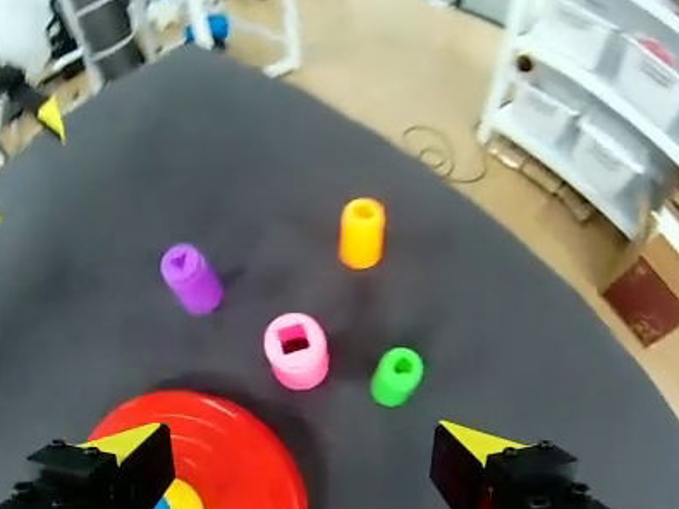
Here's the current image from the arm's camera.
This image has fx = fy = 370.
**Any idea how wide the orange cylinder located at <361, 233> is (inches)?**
About 1.3 in

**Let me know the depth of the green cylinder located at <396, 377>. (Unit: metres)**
About 0.208 m

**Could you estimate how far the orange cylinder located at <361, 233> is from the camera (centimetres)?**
About 25.8 cm

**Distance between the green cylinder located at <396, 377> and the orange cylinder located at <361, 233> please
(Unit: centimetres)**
About 10.7 cm

